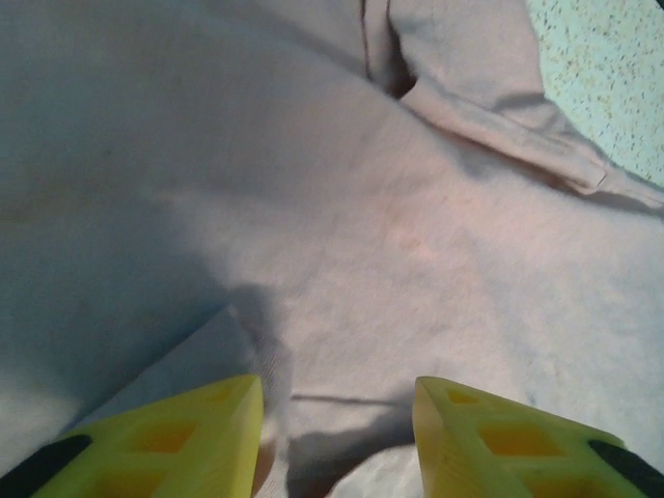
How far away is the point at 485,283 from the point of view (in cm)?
17.8

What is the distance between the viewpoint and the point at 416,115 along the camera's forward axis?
0.495ft

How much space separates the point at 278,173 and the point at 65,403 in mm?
84

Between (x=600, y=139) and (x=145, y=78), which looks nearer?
(x=145, y=78)

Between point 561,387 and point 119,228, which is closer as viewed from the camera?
point 119,228

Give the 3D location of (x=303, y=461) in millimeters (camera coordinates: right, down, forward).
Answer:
(-10, 73, 137)

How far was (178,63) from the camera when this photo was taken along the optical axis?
10.8 centimetres

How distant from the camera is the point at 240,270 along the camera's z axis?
0.121 m

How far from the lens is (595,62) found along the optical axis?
0.688ft

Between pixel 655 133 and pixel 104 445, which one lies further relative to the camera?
pixel 655 133

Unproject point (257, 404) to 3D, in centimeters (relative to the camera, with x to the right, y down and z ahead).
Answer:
(-1.6, 3.5, 9.0)

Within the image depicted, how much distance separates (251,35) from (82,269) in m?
0.080

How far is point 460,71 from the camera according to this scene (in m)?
0.161

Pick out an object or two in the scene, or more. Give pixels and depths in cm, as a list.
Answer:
- shirt [415, 208]: 15.4 cm

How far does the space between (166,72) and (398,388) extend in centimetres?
13.3

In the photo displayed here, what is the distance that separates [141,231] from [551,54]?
0.197 metres

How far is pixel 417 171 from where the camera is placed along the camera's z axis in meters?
0.153

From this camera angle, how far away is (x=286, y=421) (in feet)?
0.422
